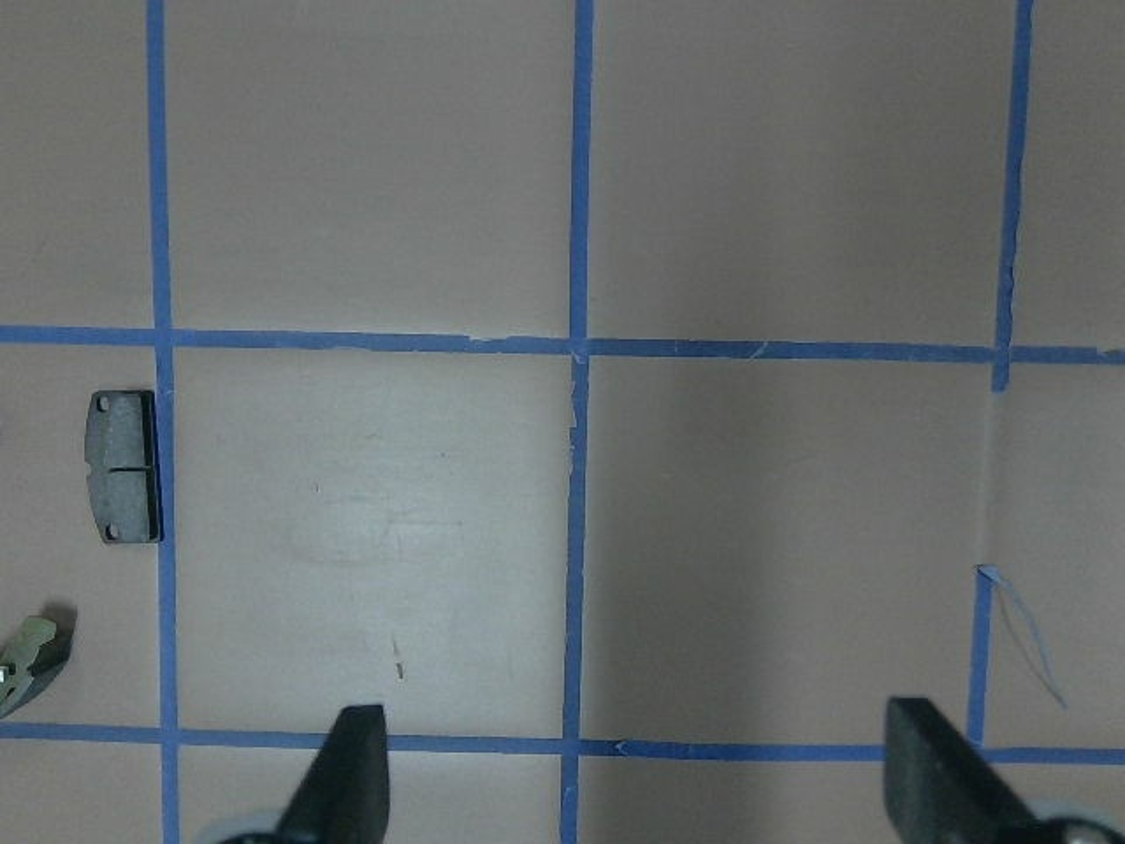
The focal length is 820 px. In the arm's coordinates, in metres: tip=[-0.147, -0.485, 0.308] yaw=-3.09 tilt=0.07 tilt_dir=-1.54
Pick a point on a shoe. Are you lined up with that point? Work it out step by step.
Shoe: at (32, 642)
Going straight down, the gripper lands at: (592, 501)
Error right in the image ≈ -0.321 m
Error up in the image ≈ -0.074 m
Image right, in the arm's axes = (cos(yaw), sin(yaw)) = (cos(-3.09), sin(-3.09)) = (-0.999, -0.052)
Image up, in the arm's axes = (-sin(yaw), cos(yaw)) = (0.052, -0.999)
Move = error right * image right + error up * image up = -0.321 * (-0.999, -0.052) + (-0.074) * (0.052, -0.999) = (0.317, 0.091) m
New position = tip + move = (-0.147, -0.485) + (0.317, 0.091) = (0.170, -0.394) m
Length of the move = sqrt(0.317^2 + 0.091^2) = 0.330 m
Lined up (within 0.02 m)? 0.330 >= 0.02, so no
